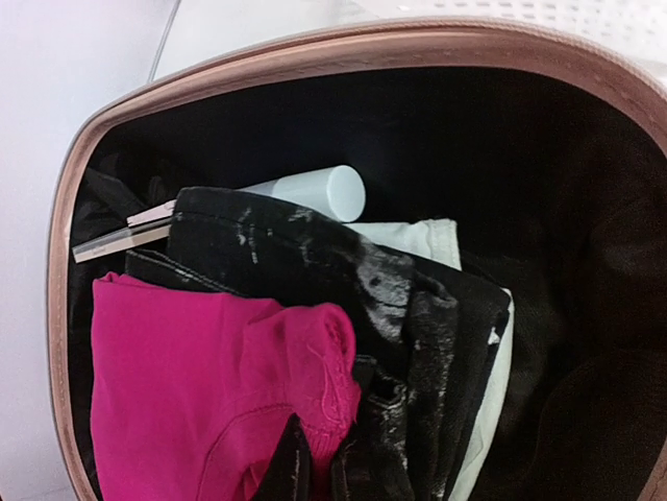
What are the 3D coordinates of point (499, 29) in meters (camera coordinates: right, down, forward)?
(0.050, -0.061, 0.080)

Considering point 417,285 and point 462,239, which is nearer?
point 417,285

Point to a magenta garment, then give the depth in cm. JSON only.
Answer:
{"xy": [188, 376], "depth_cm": 13.5}

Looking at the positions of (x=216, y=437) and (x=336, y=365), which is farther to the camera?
(x=216, y=437)

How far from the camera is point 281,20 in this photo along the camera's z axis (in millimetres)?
278

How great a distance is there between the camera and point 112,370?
16.8 centimetres

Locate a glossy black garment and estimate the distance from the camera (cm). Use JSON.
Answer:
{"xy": [313, 261], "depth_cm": 12.2}

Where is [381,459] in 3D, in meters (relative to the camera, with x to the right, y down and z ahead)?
(0.019, 0.071, 0.102)

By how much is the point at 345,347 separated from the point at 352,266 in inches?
1.23

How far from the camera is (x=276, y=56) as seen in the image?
12.5cm

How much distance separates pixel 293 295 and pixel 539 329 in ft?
0.395

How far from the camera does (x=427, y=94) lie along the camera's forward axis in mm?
117

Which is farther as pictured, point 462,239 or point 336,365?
point 462,239

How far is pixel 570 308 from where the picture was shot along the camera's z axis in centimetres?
13.9

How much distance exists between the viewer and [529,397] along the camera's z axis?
13.8 cm

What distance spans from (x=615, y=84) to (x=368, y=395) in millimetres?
120

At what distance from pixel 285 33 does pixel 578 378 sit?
31.8 centimetres

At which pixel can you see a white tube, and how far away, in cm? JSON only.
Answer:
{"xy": [323, 191], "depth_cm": 17.9}

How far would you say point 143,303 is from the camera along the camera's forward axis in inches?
6.35

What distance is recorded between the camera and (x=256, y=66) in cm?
13.3
